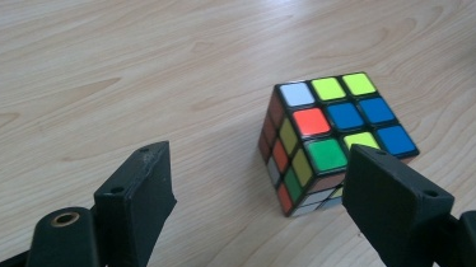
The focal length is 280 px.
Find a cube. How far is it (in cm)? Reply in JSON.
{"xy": [329, 136], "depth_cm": 13.1}
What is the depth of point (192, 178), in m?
0.175
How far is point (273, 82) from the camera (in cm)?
22.4
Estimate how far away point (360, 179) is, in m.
0.090
